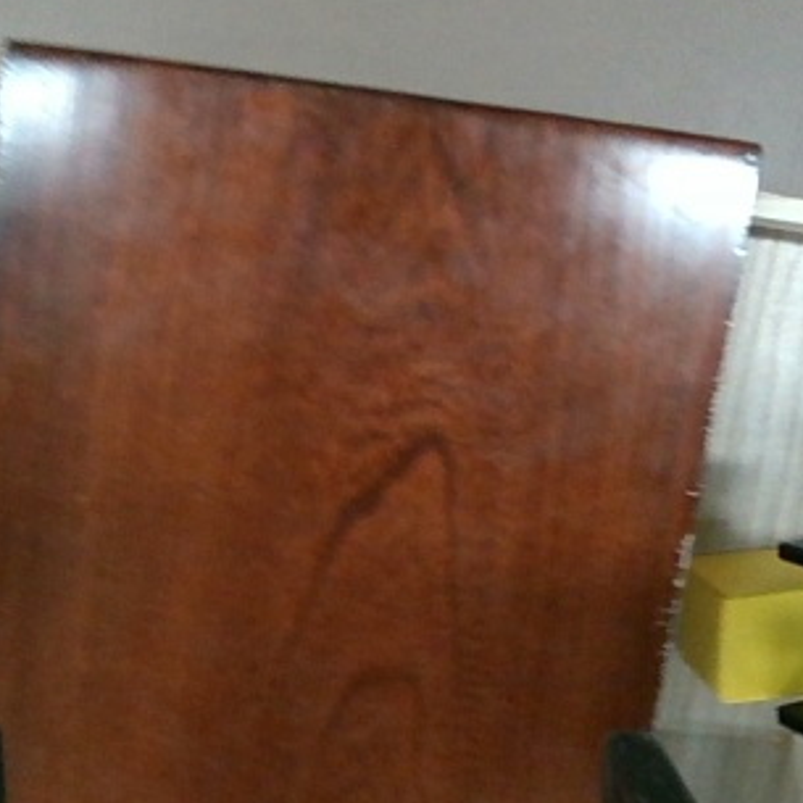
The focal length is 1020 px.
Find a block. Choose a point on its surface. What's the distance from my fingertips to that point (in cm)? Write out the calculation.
Where the fingertips would meet: at (302, 784), depth ≈ 16.4 cm
Block: at (759, 617), depth ≈ 42.1 cm
Forward = object depth - fingertip depth = 42.1 - 16.4 = 25.7 cm
Right of the fingertips ≈ 17.3 cm
Down from the fingertips ≈ 2.8 cm
Distance = √(forward² + right² + down²) = √(25.7² + 17.3² + 2.8²) = 31.1 cm
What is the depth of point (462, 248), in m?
0.35
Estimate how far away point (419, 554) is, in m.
0.37
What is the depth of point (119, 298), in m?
0.35
